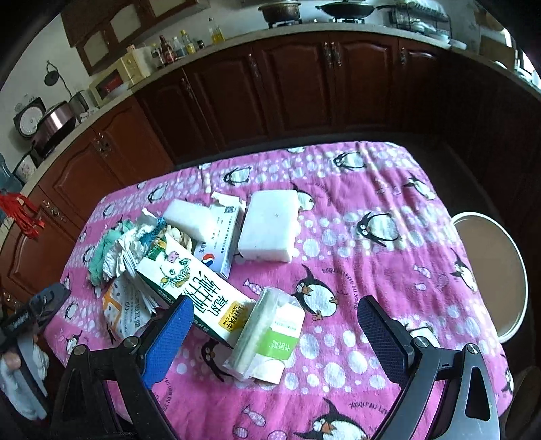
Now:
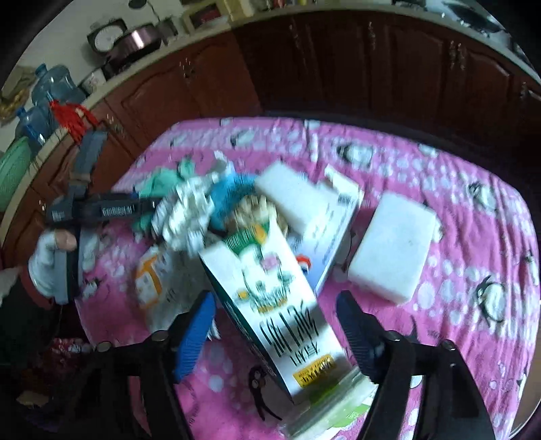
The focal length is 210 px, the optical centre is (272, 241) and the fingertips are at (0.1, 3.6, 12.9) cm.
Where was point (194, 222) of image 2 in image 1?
[133, 256]
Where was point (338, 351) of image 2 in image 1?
[244, 298]
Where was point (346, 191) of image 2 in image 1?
[230, 203]
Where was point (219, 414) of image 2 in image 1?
[189, 387]
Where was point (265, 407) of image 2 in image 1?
[221, 372]
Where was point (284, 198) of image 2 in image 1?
[179, 219]
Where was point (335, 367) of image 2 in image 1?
[247, 310]
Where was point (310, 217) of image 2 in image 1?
[200, 224]
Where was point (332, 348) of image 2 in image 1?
[236, 296]
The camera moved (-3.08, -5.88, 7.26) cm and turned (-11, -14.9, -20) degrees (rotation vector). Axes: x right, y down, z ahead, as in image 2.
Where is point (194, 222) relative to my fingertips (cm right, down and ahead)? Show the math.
Match in image 1: (133, 256)
Lens distortion: too large to triangulate
Depth ≈ 18.2 cm
Right of the camera ≈ -7.2 cm
Down from the camera ≈ -1.7 cm
From the fingertips = (right, down, depth) - fingertips = (-7.2, -1.7, 18.2) - (0.1, 3.6, 12.9) = (-7.3, -5.3, 5.3) cm
Would closing now pinch that exact spot? no
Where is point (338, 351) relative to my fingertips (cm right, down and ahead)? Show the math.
Match in image 1: (244, 298)
Lens distortion: too large to triangulate
Depth ≈ 11.5 cm
Right of the camera ≈ 4.2 cm
Down from the camera ≈ 7.0 cm
From the fingertips = (right, down, depth) - fingertips = (4.2, 7.0, 11.5) - (0.1, 3.6, 12.9) = (4.1, 3.4, -1.4) cm
Would closing now pinch that exact spot? no
